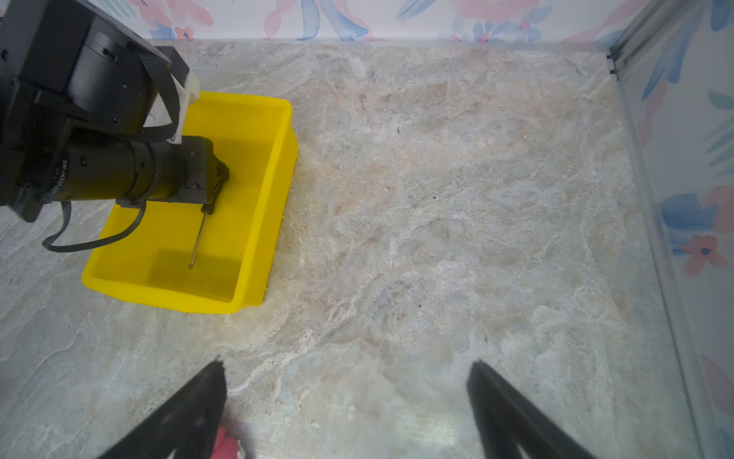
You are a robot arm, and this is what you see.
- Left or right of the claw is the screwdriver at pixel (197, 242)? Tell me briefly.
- Left, no doubt.
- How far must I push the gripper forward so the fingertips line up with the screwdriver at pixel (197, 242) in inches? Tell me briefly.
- Around 9.5 inches forward.
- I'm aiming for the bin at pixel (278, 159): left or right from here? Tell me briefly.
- Left, I think.
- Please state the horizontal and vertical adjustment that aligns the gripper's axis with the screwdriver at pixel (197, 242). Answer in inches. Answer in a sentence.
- Go 7.9 inches left and 3.3 inches down.
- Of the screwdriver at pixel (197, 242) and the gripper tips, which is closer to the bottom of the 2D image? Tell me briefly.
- The gripper tips are nearer the bottom of the 2D image than the screwdriver at pixel (197, 242).
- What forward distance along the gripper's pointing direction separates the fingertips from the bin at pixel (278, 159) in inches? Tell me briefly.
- 9.4 inches.
